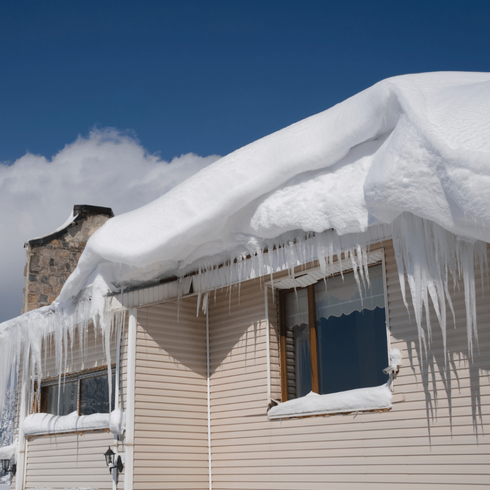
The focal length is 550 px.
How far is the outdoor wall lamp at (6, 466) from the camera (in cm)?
864.8
